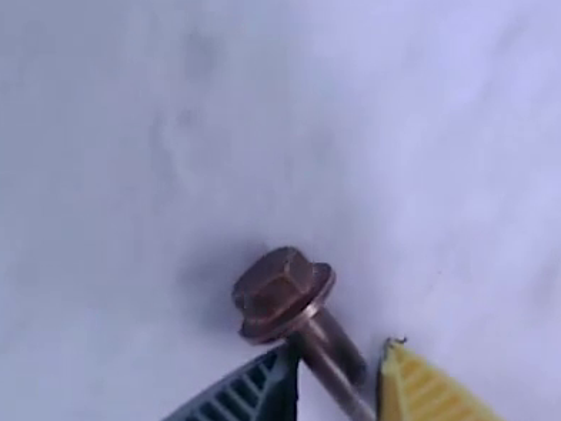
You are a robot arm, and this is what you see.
Question: need distance the surface at (333, 54) to the surface at (83, 350)
Use cm. Roughly is fine.
Answer: 7 cm

Question: please estimate depth for the surface at (74, 156)
Use cm. Roughly is fine.
Answer: 11 cm

Question: Tell me the distance from the viewpoint to the surface at (150, 331). Use cm. Roughly is fine.
Answer: 12 cm

Question: Give me the depth of the surface at (233, 323). Use cm. Roughly is fine.
Answer: 12 cm

